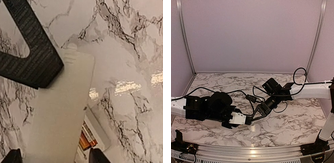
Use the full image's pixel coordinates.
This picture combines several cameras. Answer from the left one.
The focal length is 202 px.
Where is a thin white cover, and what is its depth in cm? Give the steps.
Location: (58, 109)
Endpoints: (36, 105), (84, 115)
Size in pixels = √((84 - 36)² + (115 - 105)²) = 49 px
Real size ≈ 2.2 cm
Distance = focal length × real size / size in pixels = 202 × 2.2 / 49 = 9.1 cm
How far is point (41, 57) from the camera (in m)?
0.09
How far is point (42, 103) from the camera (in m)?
0.09
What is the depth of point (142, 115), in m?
0.20
